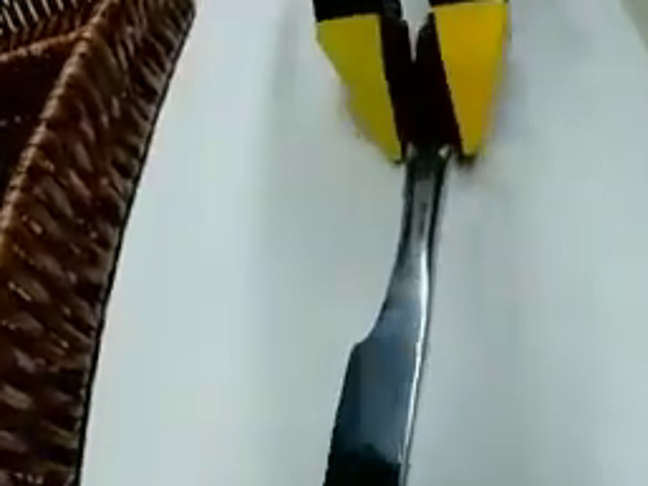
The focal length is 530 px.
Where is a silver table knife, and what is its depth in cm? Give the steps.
Location: (374, 429)
Endpoints: (330, 438), (410, 453)
Size in pixels = √((410 − 330)² + (453 − 438)²) = 81 px
Real size ≈ 2.0 cm
Distance = focal length × real size ÷ size in pixels = 530 × 2.0 ÷ 81 = 13.1 cm
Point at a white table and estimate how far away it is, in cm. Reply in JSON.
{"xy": [583, 353], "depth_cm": 13.2}
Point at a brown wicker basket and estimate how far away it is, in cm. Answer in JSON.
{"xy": [16, 278], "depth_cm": 11.8}
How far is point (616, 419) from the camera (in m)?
0.124
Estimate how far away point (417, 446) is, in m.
0.129
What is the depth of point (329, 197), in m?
0.162
